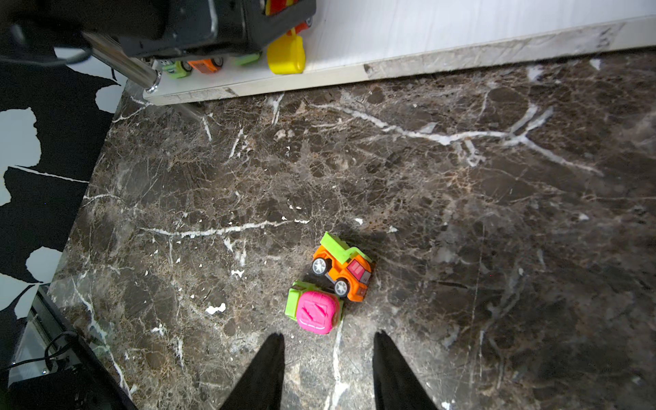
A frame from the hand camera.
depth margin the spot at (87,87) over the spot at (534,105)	34.4cm
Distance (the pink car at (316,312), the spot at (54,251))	66.0cm
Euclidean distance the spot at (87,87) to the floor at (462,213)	74.9cm
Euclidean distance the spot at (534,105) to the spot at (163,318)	41.8cm
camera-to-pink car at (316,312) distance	16.3cm
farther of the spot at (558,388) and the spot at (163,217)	The spot at (163,217)
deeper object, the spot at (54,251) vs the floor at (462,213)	The spot at (54,251)
